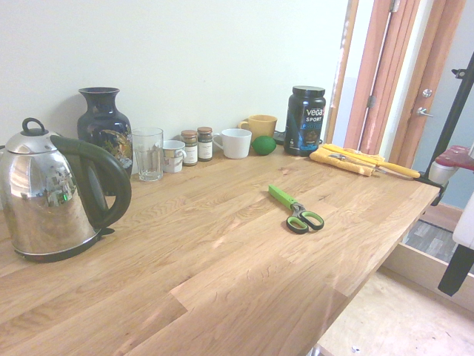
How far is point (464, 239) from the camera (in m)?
0.314
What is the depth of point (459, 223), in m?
0.313
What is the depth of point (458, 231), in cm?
31.5
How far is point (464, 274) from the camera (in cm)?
36.2
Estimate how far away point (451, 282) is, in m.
0.378
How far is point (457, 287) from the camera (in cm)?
37.4
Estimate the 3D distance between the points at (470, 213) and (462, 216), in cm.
0.8
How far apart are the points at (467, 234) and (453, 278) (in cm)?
10.1
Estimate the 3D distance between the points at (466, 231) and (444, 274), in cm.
10.4
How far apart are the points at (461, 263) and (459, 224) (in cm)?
8.2
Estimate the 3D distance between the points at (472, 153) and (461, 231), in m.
0.108
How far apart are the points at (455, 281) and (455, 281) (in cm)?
0.1
